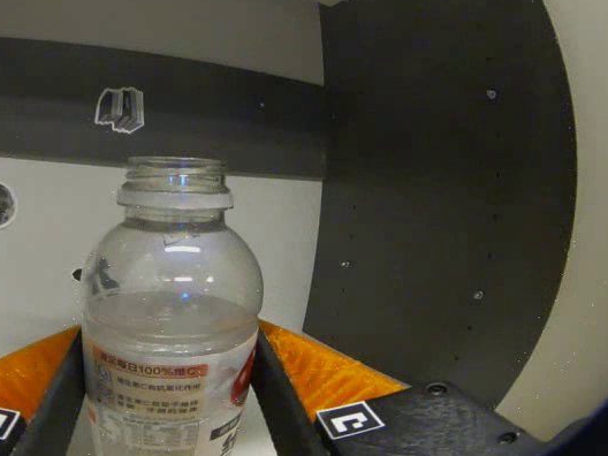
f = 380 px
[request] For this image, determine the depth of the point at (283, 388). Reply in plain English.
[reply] Roughly 4.3 inches from the viewpoint.
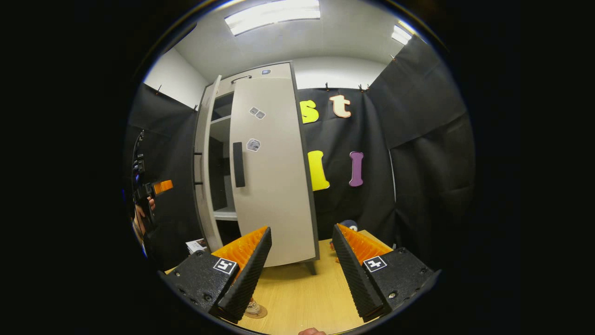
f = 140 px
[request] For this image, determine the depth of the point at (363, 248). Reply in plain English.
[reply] Roughly 3.7 inches from the viewpoint.
